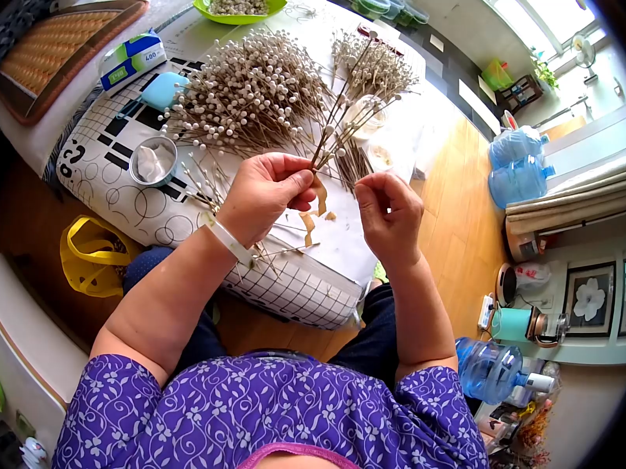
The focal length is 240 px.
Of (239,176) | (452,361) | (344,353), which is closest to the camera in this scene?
(239,176)

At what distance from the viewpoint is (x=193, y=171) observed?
0.34 m

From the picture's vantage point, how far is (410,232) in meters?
0.24

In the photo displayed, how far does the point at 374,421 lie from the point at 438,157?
3.856 ft

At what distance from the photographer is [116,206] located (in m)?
0.30

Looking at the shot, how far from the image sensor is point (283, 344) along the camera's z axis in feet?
2.46

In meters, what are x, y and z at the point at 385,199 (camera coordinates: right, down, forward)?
(0.080, -0.038, 0.256)

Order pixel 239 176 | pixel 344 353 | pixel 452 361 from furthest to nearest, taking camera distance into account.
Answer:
pixel 344 353, pixel 452 361, pixel 239 176

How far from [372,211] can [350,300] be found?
0.672 feet

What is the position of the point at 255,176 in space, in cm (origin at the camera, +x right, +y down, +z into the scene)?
(-5.6, -5.8, 22.9)

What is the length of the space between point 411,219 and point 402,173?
27.4 cm

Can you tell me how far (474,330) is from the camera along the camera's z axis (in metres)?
0.97

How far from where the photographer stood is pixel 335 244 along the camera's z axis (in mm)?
398

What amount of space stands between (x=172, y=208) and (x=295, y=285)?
226mm

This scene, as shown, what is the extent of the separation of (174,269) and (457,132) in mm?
1520

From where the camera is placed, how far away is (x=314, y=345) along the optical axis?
77.7 centimetres

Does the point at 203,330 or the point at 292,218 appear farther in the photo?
the point at 292,218

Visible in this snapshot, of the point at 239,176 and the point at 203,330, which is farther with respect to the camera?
the point at 203,330

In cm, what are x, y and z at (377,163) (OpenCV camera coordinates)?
(12.9, -13.8, 44.5)

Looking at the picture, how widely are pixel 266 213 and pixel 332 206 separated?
20.1cm

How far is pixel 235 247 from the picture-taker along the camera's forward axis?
21.7 centimetres

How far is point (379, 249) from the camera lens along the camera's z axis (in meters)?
0.26
